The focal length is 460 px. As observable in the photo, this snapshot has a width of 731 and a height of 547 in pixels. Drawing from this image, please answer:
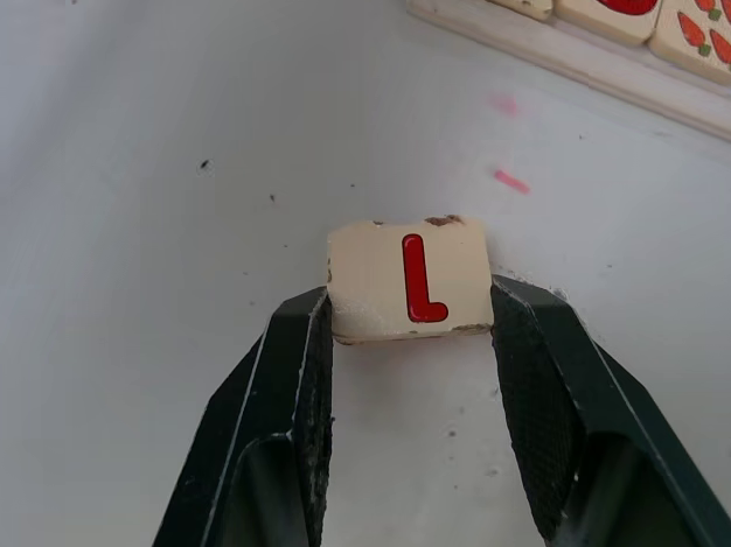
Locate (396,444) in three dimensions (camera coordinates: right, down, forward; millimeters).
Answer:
(7, 38, 103)

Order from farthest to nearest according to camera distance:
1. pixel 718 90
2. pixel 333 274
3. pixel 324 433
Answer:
pixel 718 90
pixel 333 274
pixel 324 433

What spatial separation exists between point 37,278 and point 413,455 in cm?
9.1

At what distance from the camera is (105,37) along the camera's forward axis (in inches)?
4.20

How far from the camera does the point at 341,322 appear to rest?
97 mm

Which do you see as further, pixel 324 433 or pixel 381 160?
pixel 381 160

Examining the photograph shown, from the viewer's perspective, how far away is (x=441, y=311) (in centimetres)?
9.8

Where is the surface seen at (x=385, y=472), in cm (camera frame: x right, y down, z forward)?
(0.4, 4.4, 10.2)

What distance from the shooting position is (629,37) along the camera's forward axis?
0.389ft

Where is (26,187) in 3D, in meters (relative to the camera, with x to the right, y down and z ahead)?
(-0.076, -0.019, 0.101)

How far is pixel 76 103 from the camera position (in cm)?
10.4

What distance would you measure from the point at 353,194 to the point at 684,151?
0.09 metres

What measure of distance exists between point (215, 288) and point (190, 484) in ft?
0.18

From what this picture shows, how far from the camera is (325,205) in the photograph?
0.11 meters

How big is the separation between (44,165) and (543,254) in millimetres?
119

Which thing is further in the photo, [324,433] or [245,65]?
[245,65]

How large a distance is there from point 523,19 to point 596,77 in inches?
0.97

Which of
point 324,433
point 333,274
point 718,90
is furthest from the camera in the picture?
point 718,90

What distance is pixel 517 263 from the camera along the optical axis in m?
0.11

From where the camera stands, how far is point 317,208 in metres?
0.11

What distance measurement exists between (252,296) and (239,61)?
58 mm

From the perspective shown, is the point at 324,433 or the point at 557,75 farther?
the point at 557,75

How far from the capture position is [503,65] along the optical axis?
11.8cm
